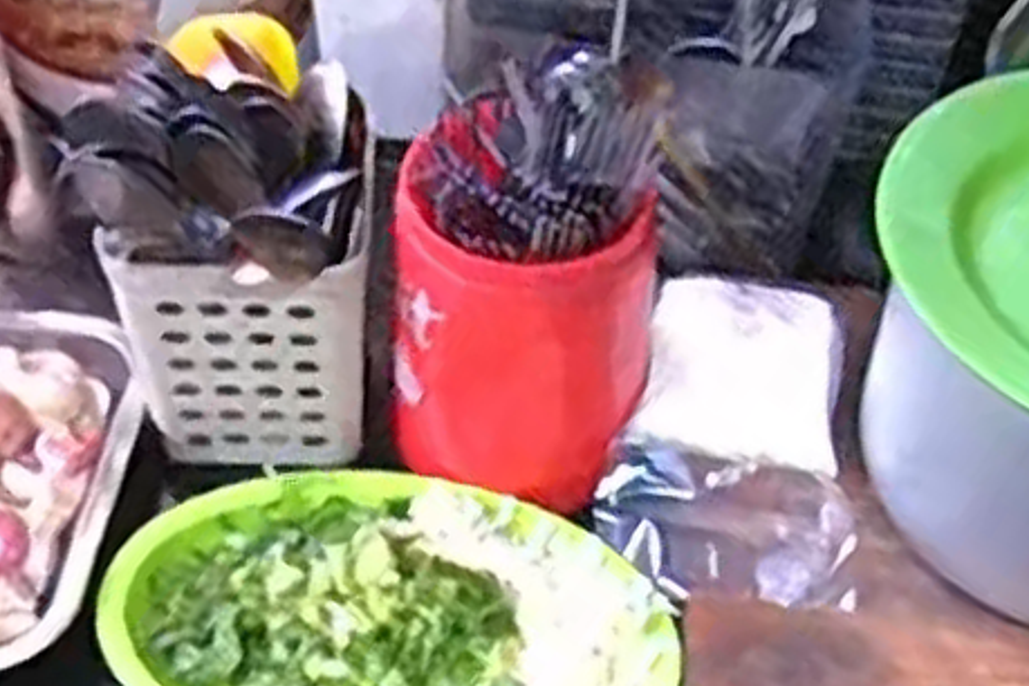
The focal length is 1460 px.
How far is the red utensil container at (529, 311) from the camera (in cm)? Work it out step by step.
Opposite edges: (573, 49), (546, 510)
Actual span ≈ 20.4 cm
Span in pixels = √((573 - 546)² + (510 - 49)²) = 462 px
Distance from the camera = focal length × actual span / span in pixels = 1460 × 20.4 / 462 = 64.5 cm
